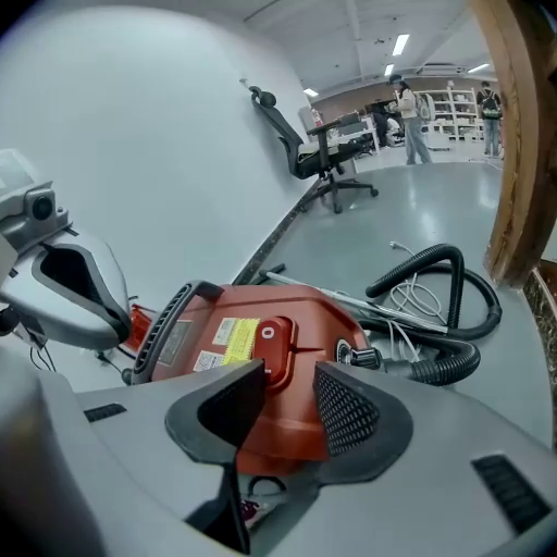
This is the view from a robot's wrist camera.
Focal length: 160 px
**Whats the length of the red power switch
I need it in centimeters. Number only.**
5.1

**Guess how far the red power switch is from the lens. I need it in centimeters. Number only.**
12.4

